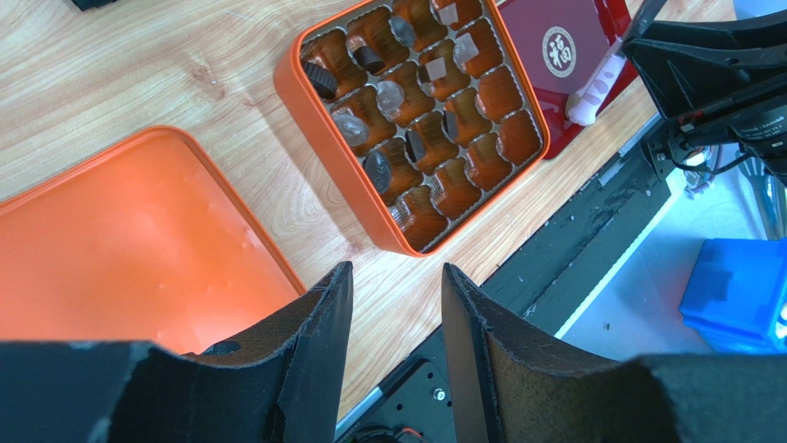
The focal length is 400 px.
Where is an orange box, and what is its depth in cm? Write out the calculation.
Pixel: (444, 148)
Endpoints: (326, 168), (514, 49)
Span in pixels = sqrt((514 - 326)**2 + (168 - 49)**2) = 222 px
Physical span ~ 19.5 cm
Depth = focal length * physical span / span in pixels = 400 * 19.5 / 222 = 35.1 cm
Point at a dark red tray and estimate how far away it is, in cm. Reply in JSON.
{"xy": [588, 22], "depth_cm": 47.5}
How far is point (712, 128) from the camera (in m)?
0.349
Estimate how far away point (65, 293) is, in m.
0.248
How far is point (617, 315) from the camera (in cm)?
52.3
